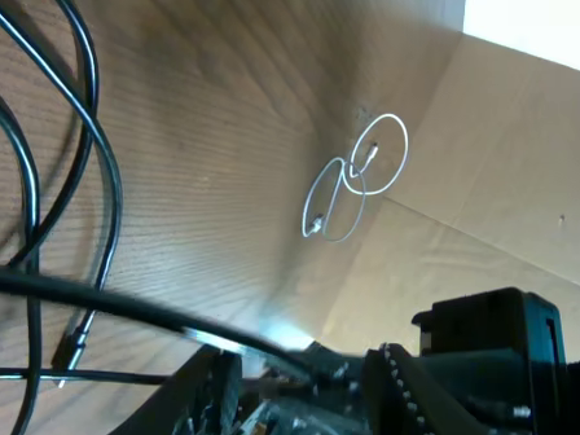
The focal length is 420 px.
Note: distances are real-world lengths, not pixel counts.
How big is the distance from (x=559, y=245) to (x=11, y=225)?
3.324 feet

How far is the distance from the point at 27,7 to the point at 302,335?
78.9 cm

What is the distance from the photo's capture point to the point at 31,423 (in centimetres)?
21.7

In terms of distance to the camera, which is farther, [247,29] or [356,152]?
[356,152]

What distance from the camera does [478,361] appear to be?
0.130 metres

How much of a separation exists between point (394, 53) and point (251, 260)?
1.028ft

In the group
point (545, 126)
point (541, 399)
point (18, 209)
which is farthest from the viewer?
point (545, 126)

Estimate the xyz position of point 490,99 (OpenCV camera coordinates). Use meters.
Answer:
(0.453, -0.268, 0.932)

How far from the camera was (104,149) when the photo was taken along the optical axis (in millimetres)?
173

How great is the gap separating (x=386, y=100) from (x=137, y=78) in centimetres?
46.6

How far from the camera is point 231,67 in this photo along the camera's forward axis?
230mm

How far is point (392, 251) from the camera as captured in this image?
3.355 ft

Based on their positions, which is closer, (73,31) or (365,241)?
(73,31)

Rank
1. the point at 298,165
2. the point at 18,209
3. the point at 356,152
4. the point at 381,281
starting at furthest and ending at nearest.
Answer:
the point at 381,281, the point at 356,152, the point at 298,165, the point at 18,209

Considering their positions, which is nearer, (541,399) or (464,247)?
(541,399)

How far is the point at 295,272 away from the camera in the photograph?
1.868 feet

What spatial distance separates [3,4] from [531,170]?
99.9 cm

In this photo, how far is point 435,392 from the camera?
0.069 m

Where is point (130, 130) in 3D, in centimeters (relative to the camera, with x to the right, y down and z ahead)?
(-7.0, -3.8, 18.6)

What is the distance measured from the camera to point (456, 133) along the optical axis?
0.960m

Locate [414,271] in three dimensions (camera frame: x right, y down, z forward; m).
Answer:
(0.303, 0.130, 1.007)

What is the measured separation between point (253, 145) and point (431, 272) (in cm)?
81.0

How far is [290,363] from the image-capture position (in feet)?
0.388
